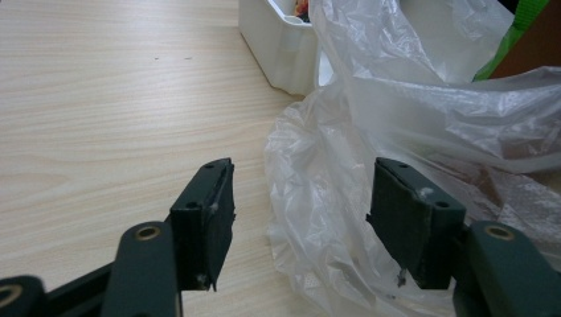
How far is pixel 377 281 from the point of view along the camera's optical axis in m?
0.148

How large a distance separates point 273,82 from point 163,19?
0.195 meters

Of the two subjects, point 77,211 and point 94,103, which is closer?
point 77,211

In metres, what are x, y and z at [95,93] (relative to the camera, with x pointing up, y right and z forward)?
(0.057, -0.162, 0.251)

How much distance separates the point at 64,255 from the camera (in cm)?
15.6

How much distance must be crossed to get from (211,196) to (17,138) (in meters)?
0.211

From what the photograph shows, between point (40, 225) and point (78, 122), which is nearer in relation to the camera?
point (40, 225)

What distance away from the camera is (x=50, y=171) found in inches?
7.47

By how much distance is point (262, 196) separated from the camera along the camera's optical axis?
0.691 ft

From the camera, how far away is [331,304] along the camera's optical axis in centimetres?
14.9

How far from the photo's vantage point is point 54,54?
27.8 cm

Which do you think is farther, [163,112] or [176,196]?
[163,112]

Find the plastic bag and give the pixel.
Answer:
[409,119]

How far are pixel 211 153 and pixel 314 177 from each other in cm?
8.6

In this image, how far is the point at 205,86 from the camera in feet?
0.950

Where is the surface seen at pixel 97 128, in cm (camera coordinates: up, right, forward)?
(2.3, -14.3, 22.3)

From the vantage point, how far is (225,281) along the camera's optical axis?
16.3 cm

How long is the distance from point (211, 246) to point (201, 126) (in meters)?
0.189
